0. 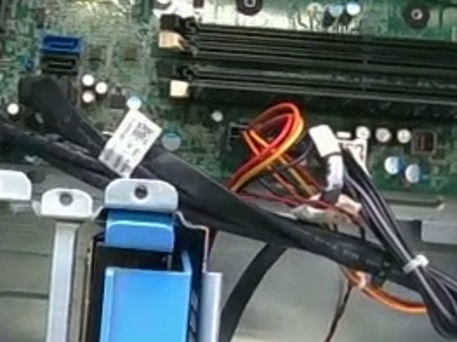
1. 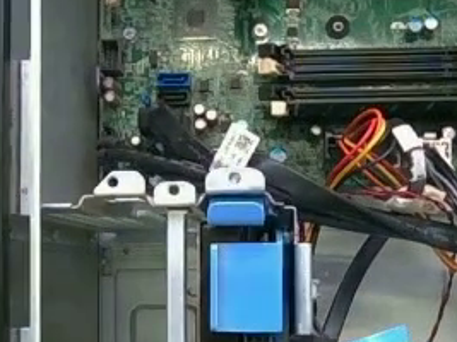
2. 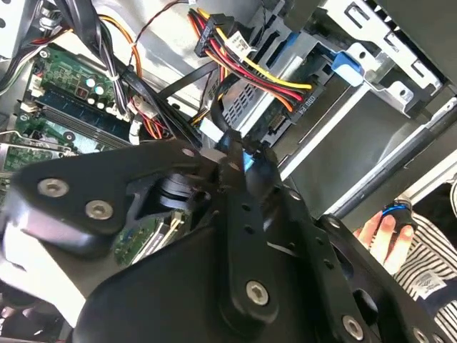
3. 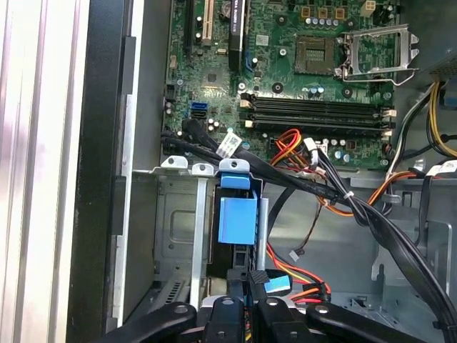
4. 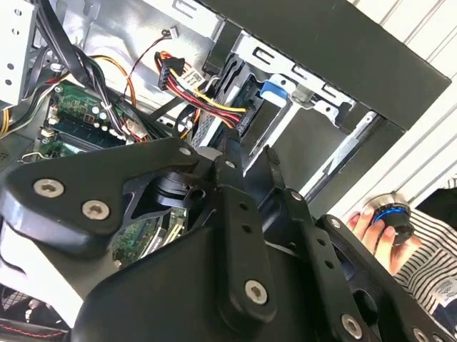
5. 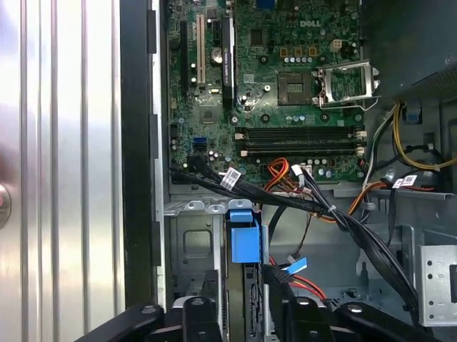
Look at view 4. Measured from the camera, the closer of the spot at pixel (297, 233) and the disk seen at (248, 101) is the spot at pixel (297, 233).
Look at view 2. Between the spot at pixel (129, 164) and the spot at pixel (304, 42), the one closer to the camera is the spot at pixel (129, 164).
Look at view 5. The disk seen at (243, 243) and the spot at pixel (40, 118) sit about 327 mm from each other.
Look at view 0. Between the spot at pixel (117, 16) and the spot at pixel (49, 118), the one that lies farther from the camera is the spot at pixel (117, 16).
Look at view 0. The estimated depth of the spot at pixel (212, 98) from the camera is 299 mm.
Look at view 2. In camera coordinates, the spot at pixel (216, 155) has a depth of 124 mm.
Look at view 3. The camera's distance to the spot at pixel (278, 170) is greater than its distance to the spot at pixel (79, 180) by 86 mm.
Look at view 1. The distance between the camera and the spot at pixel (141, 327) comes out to 351 mm.
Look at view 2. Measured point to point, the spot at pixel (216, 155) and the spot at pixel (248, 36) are 159 mm apart.
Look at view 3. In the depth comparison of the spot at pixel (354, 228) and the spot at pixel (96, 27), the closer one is the spot at pixel (96, 27).
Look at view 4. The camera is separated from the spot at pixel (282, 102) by 174 mm.
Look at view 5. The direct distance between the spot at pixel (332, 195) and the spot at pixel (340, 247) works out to 71 mm.
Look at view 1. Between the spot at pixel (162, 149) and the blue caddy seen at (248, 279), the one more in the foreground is the blue caddy seen at (248, 279).
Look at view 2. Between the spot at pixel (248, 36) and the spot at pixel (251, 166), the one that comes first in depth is the spot at pixel (251, 166).
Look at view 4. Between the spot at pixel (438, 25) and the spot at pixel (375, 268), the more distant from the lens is the spot at pixel (438, 25).
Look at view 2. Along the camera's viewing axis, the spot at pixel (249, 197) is 96 mm out.
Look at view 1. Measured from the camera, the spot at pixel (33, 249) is 192 mm away.
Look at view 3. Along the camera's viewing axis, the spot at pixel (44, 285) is 321 mm out.
